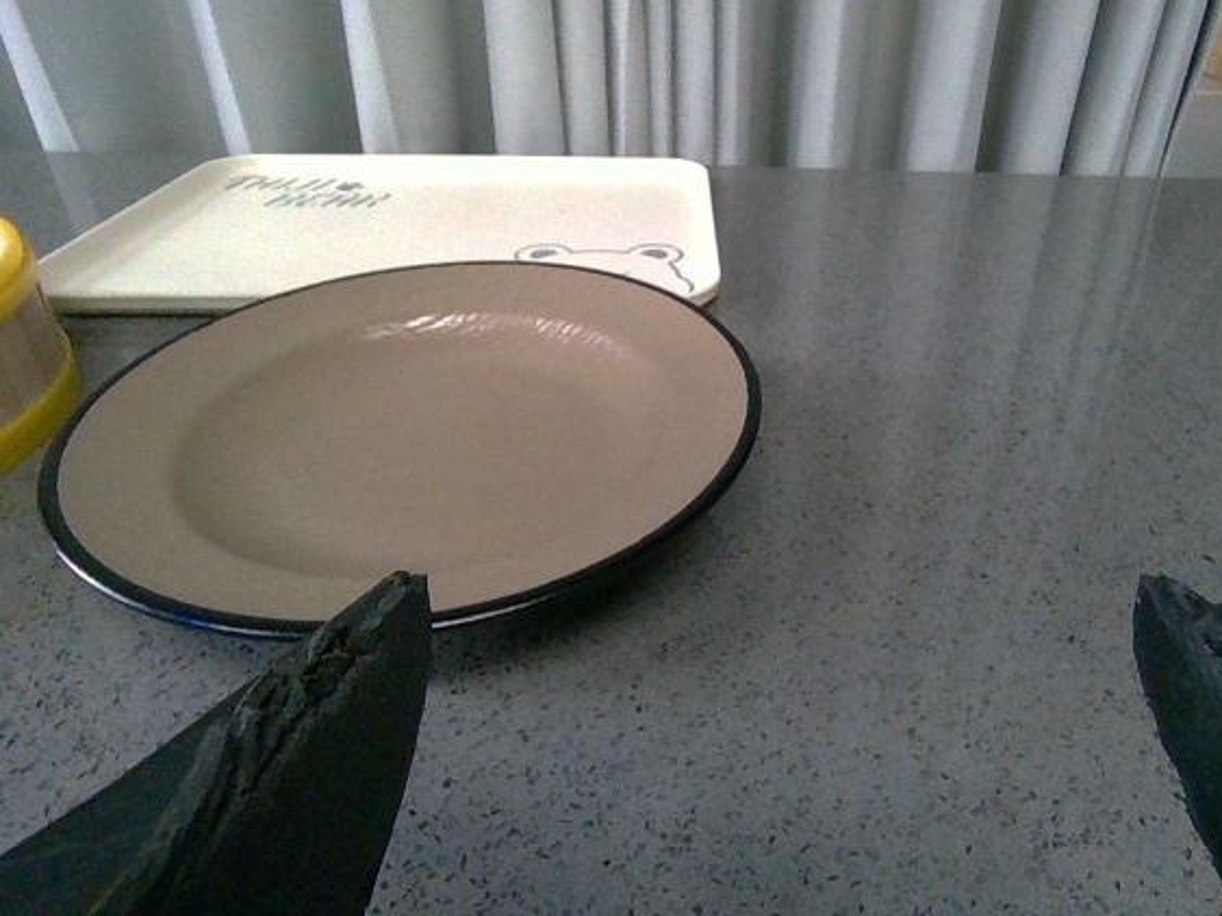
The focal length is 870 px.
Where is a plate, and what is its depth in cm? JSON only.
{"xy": [415, 448], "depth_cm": 32.2}
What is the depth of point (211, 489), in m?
0.28
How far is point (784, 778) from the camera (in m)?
0.22
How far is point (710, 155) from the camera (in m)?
0.72
